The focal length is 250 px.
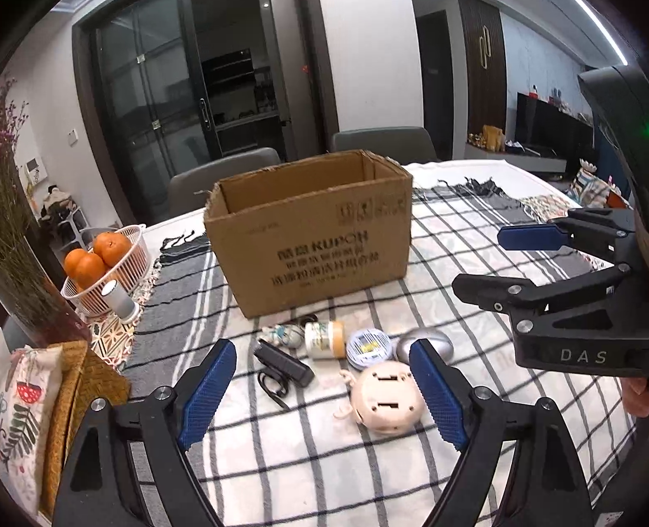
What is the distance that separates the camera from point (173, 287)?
399 millimetres

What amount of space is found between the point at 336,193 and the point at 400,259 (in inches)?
5.16

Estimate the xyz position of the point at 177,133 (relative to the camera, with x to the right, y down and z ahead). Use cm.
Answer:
(-89.7, -81.0, 122.0)

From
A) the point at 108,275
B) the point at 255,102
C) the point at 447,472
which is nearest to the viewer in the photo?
the point at 447,472

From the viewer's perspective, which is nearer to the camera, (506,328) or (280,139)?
(506,328)

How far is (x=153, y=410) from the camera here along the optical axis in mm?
58

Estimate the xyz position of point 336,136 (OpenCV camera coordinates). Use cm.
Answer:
(3.8, -39.7, 72.2)

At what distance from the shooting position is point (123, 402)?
21.2 centimetres

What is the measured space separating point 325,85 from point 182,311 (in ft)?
4.540

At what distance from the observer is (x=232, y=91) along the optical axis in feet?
8.813

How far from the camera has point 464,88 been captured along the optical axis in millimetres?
1966

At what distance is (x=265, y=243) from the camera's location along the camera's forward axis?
0.258m

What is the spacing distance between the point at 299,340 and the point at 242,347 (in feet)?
0.257

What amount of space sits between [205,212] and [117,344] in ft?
0.974

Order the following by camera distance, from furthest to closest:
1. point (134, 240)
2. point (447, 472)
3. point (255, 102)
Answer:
point (255, 102) → point (134, 240) → point (447, 472)

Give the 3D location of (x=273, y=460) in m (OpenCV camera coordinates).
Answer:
(-0.048, 0.184, 0.182)

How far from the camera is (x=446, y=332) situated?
10.60 inches

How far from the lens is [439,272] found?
347 millimetres

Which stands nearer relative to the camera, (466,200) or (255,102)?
(466,200)

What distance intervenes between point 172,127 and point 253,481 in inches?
66.89

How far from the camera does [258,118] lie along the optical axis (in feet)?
9.076

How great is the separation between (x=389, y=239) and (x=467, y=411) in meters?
0.248

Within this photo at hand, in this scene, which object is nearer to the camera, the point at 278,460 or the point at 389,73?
the point at 278,460
